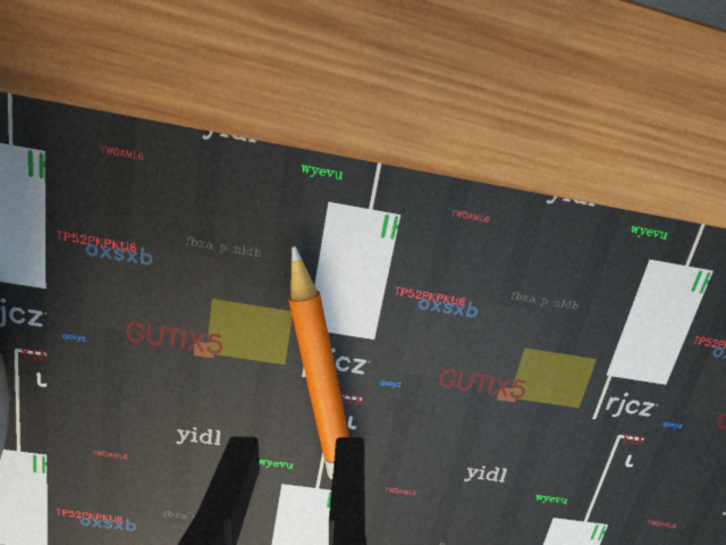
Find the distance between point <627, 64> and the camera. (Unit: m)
0.20 m

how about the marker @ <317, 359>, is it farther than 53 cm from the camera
nope

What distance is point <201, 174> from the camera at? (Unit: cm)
20 cm

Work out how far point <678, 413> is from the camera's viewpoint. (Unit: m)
0.25 m

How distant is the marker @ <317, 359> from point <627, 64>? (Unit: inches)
7 in

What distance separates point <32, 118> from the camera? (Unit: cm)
20 cm

